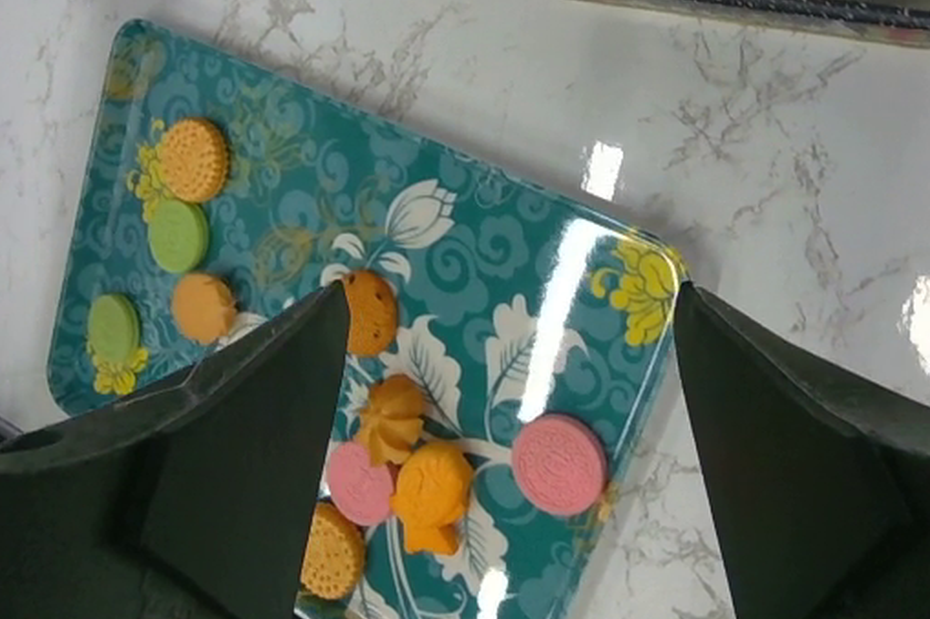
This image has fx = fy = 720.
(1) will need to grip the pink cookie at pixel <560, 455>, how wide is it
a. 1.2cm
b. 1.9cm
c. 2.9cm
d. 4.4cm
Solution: d.
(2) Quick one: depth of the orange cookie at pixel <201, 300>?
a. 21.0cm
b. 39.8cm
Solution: b.
